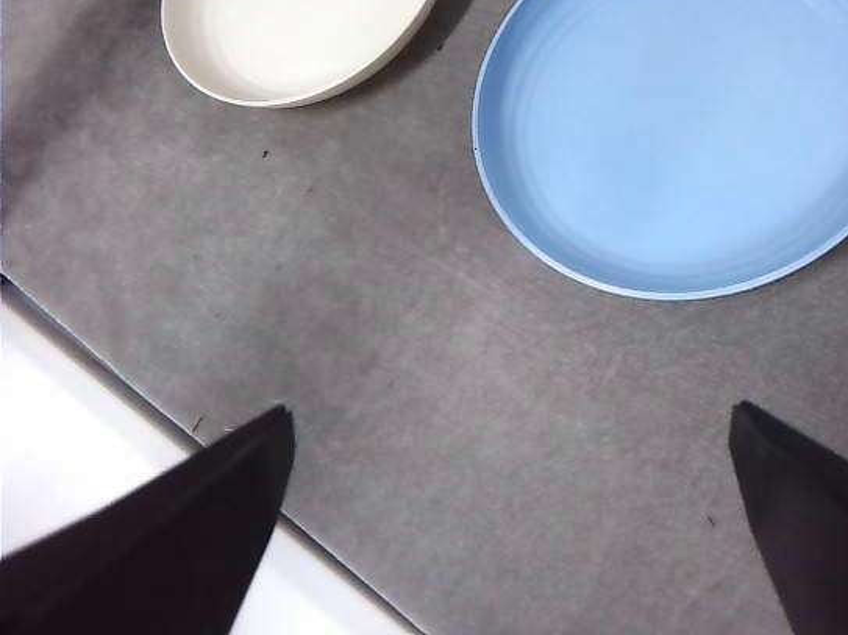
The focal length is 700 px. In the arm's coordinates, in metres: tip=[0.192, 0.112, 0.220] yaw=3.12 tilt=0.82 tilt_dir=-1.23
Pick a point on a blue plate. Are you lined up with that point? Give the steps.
Blue plate: pixel (698, 92)
Spot straight below the gripper: (675, 494)
Offset right in the image ≈ 0.028 m
Offset up in the image ≈ 0.183 m
Image right, in the arm's axes = (cos(yaw), sin(yaw)) = (cos(3.12), sin(3.12)) = (-1.000, 0.022)
Image up, in the arm's axes = (-sin(yaw), cos(yaw)) = (-0.022, -1.000)
Move = offset right × image right + offset up × image up = 0.028 × (-1.000, 0.022) + 0.183 × (-0.022, -1.000) = (-0.032, -0.182) m
Target = tip + move = (0.192, 0.112) + (-0.032, -0.182) = (0.160, -0.070) m
Length of the move = √((-0.032)² + (-0.182)²) = 0.185 m
Lined up (within 0.02 m)? 0.185 ≥ 0.02, so no
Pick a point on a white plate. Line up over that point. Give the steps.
White plate: pixel (283, 14)
Spot straight below the gripper: (675, 494)
Offset right in the image ≈ -0.211 m
Offset up in the image ≈ 0.282 m
Image right, in the arm's axes = (cos(yaw), sin(yaw)) = (cos(3.12), sin(3.12)) = (-1.000, 0.022)
Image up, in the arm's axes = (-sin(yaw), cos(yaw)) = (-0.022, -1.000)
Move = offset right × image right + offset up × image up = -0.211 × (-1.000, 0.022) + 0.282 × (-0.022, -1.000) = (0.205, -0.287) m
Target = tip + move = (0.192, 0.112) + (0.205, -0.287) = (0.397, -0.175) m
Length of the move = √(0.205² + (-0.287)²) = 0.353 m
Lined up before moving (within 0.02 m)? 0.353 ≥ 0.02, so no
